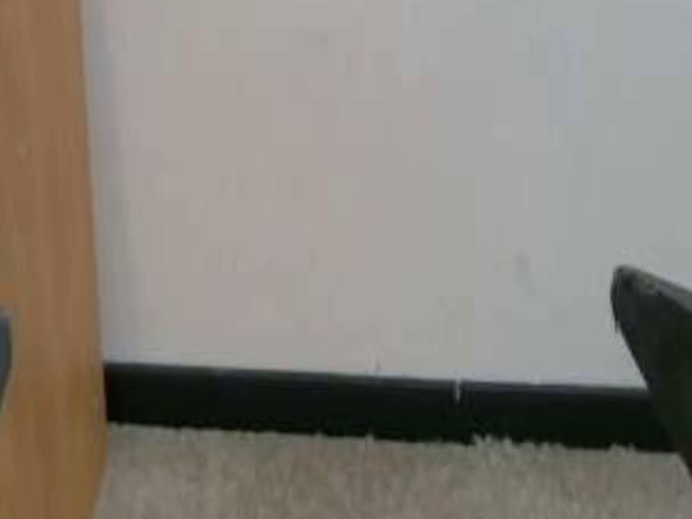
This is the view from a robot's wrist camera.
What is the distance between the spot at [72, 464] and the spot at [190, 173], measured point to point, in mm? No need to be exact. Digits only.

214

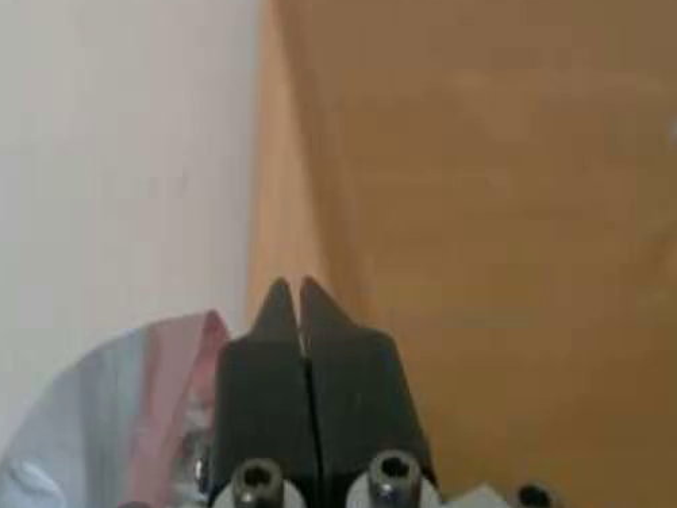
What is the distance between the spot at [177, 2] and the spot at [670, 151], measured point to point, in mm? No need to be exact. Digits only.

271

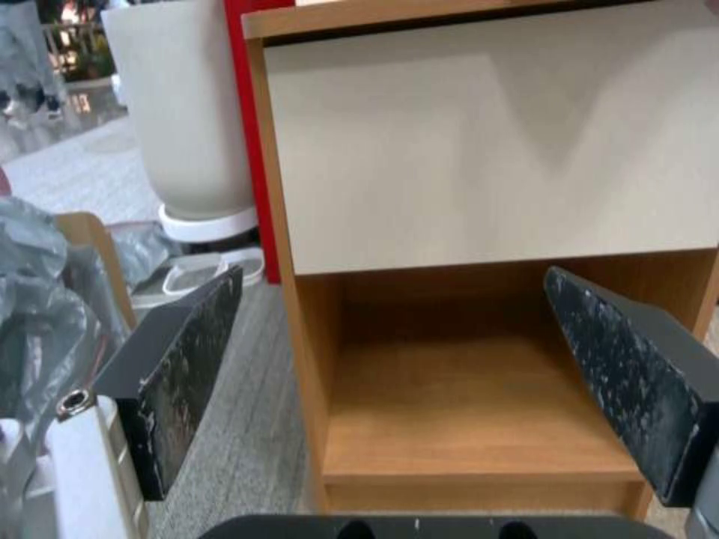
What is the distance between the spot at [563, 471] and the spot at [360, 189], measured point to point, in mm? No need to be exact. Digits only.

331

